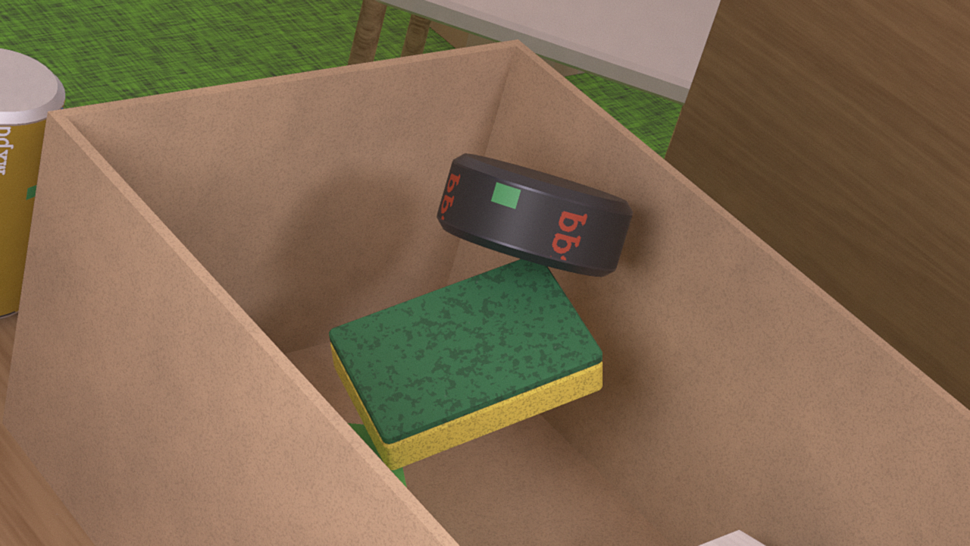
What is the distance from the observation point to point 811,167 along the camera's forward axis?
4.559 feet

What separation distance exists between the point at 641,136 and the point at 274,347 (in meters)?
2.320

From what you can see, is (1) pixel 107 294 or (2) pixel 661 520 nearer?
(1) pixel 107 294

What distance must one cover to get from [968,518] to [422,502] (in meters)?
0.260

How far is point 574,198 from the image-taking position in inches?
33.94

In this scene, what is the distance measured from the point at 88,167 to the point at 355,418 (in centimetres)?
22.9

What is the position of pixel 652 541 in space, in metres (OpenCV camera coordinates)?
(0.081, 0.130, 0.963)

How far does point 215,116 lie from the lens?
883mm

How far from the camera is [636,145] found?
0.931 metres

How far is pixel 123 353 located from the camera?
0.818m

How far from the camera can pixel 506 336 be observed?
34.54 inches

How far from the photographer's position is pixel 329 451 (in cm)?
71.3

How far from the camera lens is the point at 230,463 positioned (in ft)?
2.520

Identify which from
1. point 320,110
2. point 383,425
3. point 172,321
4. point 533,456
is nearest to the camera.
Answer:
point 172,321

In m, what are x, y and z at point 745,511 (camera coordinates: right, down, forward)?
(0.120, 0.110, 0.921)

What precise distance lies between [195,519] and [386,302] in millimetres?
264
